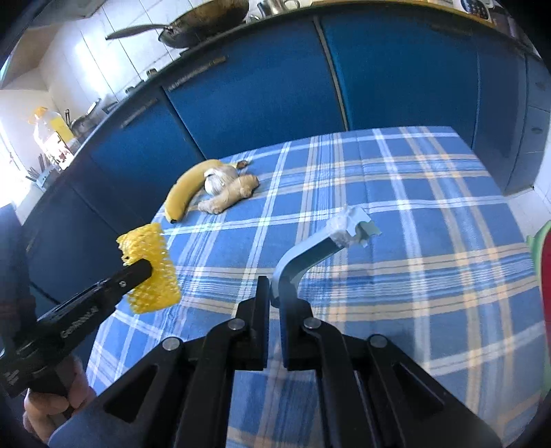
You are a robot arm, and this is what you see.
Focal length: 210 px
Prompt: depth from camera for point (261,70)
In cm, please. No need to be exact. Format: JSON
Response: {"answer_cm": 36}

Prompt: What's farther from the viewpoint: point (172,163) or the grey-blue hook at (315,250)? Format: JSON
Response: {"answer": "point (172,163)"}

Prompt: Tell me if point (277,153) is nearer to the camera than 20 cm. Format: JSON
Response: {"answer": false}

Prompt: Depth reading at point (304,339)? In cm, please. No need to be exact. Format: JSON
Response: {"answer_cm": 7}

Prompt: How far off is point (161,101) from whoever took this picture? In cm, please. No need to be exact. Format: JSON
Response: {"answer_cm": 40}

Prompt: Please tell me the depth of point (267,84) as seen from the camera. In cm, please. No need to be exact. Format: JSON
Response: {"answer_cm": 39}

Prompt: depth from camera for point (196,330)
In cm, please. No need to be exact. Format: JSON
Response: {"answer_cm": 18}

Prompt: What distance is there between the grey-blue hook at (315,250) and point (261,70)? In cm, please. No need to be exact. Format: JSON
Response: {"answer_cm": 43}

